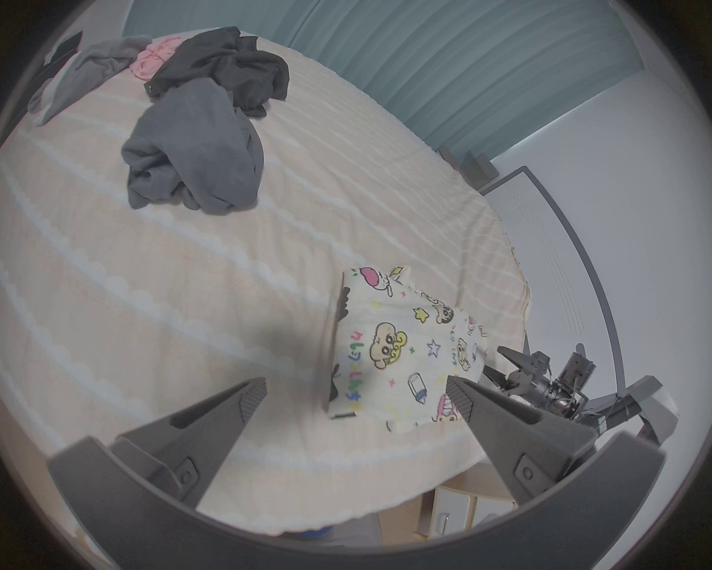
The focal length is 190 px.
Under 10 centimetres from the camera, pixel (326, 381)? no
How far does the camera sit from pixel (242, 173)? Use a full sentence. Pixel (242, 173) sits 15.8 centimetres from the camera.
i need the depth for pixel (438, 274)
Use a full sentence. The photo places pixel (438, 274) at a depth of 38.3 centimetres.
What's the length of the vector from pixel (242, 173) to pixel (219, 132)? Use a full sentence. A straight line from pixel (242, 173) to pixel (219, 132) would be 4.8 centimetres long.
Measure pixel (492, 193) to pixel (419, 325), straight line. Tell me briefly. Straight-line distance, pixel (492, 193) to pixel (419, 325): 146.4 centimetres.
